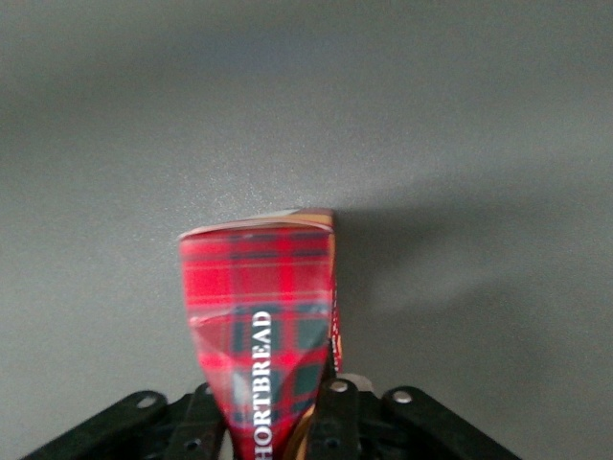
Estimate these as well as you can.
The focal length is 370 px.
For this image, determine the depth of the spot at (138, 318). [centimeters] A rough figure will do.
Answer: 21 centimetres
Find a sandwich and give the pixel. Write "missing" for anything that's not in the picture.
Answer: missing
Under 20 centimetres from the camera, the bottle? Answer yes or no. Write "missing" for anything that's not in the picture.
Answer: missing
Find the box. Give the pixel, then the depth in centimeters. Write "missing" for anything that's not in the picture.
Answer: (259, 287), 10 centimetres
